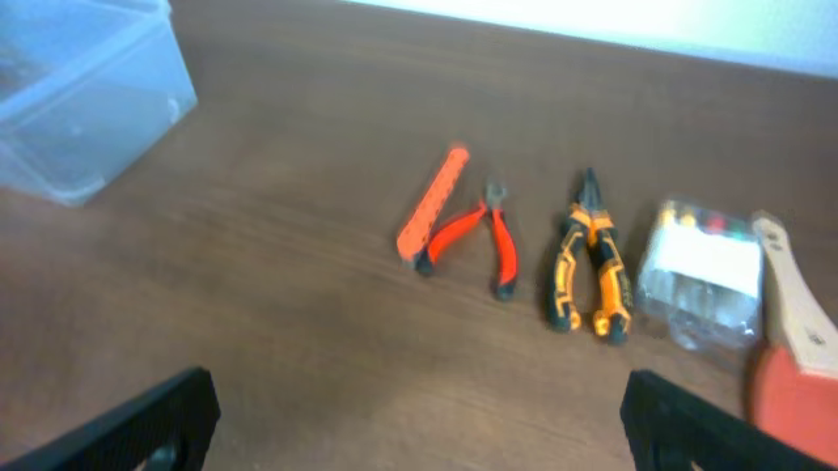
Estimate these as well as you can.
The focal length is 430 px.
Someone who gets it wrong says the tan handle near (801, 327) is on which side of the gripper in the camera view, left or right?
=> Left.
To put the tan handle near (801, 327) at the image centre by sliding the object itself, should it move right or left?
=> Left.
